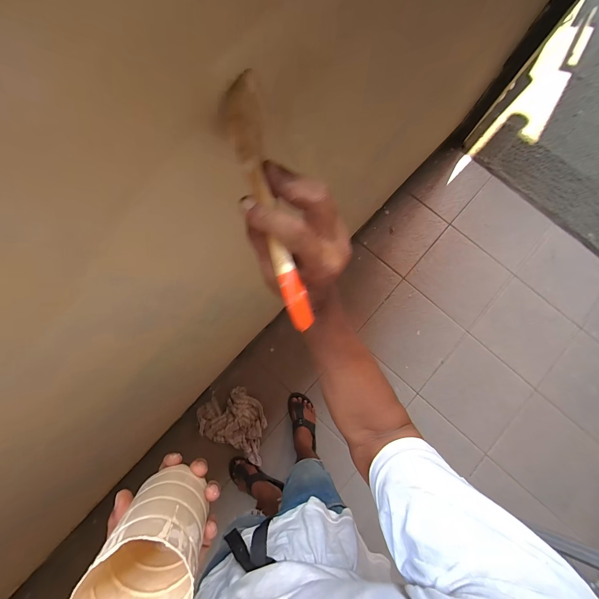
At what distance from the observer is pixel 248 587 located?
35.3cm

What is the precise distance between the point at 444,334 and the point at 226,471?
122.0 cm

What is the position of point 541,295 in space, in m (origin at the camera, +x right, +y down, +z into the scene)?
(1.222, -0.018, 1.439)

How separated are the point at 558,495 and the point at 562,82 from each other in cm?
194.7

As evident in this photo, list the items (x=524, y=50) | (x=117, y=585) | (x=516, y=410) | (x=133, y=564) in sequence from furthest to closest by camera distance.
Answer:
(x=516, y=410) → (x=524, y=50) → (x=133, y=564) → (x=117, y=585)

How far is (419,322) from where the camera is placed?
1.481 meters

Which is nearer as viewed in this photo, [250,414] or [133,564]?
[133,564]

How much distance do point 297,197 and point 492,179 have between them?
168.0 cm

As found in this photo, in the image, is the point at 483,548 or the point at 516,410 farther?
the point at 516,410

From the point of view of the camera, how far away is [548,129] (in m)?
1.448

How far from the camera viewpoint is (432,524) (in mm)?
243

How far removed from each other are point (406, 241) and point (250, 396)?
1.123m

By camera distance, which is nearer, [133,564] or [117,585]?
[117,585]

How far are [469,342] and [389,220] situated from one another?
0.727m

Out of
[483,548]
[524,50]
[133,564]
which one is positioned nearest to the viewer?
[483,548]

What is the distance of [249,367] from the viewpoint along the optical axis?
4.357ft

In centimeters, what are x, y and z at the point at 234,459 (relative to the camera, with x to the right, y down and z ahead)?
(-29.0, 71.4, 126.7)

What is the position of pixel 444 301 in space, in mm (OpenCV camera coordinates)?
(722, 8, 1417)

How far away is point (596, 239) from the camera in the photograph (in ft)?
4.605

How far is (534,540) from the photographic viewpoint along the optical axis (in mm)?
224

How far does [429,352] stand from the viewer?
146.6 centimetres

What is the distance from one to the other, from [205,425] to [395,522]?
1.181 metres

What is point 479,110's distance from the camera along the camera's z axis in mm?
1317
